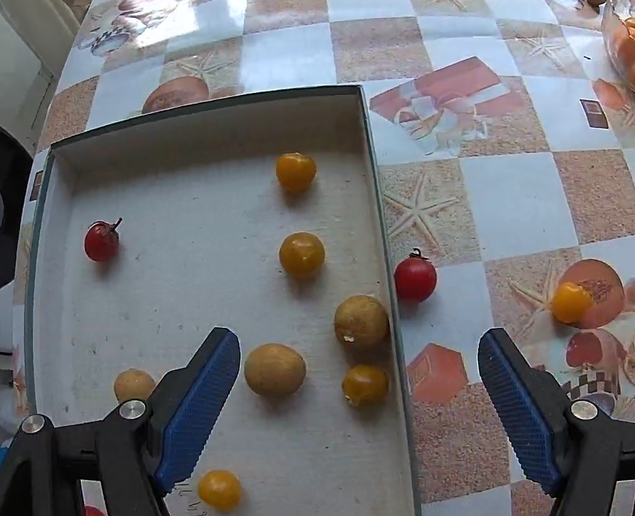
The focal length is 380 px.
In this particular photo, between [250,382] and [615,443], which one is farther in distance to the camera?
[250,382]

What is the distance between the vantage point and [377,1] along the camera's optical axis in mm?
245

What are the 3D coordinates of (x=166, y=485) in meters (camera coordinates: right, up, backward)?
(-0.032, -0.047, -0.064)

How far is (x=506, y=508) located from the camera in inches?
6.14

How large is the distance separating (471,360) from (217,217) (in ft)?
0.52

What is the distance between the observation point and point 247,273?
0.20 metres

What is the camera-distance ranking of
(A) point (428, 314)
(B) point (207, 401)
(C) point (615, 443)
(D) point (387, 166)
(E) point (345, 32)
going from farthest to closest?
(E) point (345, 32), (D) point (387, 166), (A) point (428, 314), (B) point (207, 401), (C) point (615, 443)

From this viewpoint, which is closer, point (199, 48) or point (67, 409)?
point (67, 409)

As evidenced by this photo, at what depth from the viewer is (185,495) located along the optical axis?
0.565ft

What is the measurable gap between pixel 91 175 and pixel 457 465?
29.1 centimetres

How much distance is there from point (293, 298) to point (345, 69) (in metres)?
0.15

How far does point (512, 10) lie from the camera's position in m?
0.23

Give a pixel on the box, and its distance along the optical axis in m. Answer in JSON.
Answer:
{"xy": [373, 156], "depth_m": 0.174}

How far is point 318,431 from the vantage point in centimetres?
17.6

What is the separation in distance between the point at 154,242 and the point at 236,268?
5.6cm

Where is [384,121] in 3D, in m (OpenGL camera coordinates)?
(0.040, 0.083, -0.218)

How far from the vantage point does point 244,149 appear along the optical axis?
8.61 inches

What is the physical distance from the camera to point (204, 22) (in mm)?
259
